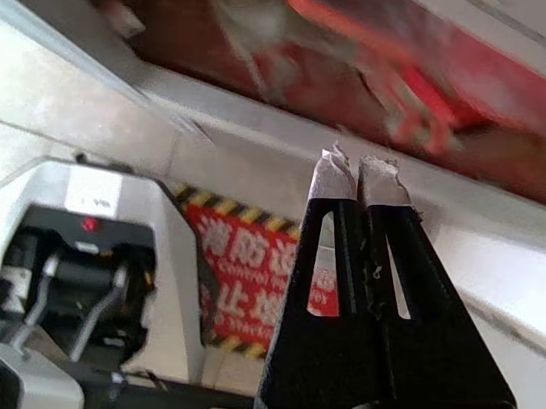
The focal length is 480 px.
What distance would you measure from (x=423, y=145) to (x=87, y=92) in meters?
1.106

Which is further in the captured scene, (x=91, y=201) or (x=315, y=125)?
(x=91, y=201)

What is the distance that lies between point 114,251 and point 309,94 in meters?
1.060

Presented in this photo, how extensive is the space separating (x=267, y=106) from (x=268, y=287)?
40.16 inches

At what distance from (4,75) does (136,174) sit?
15.84 inches

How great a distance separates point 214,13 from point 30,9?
0.192 meters

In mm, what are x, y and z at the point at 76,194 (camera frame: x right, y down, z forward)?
(-505, -26, 1291)

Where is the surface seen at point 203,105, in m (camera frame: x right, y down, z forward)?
(-0.054, -0.077, 0.379)

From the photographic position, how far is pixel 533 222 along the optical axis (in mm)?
375

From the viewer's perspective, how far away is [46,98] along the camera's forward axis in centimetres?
126.3

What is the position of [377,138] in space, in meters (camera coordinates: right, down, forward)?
(0.082, -0.052, 0.375)

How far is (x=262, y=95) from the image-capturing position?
37.7 cm

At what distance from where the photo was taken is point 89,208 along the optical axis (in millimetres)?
1296

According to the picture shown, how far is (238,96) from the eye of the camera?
380mm

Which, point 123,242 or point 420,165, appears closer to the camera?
point 420,165

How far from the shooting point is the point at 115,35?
282 mm

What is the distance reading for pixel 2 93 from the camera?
1.256 meters

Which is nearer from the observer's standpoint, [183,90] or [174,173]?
[183,90]

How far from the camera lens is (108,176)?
4.218ft

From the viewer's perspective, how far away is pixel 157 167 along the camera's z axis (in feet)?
4.246

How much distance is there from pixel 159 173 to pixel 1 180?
0.393m
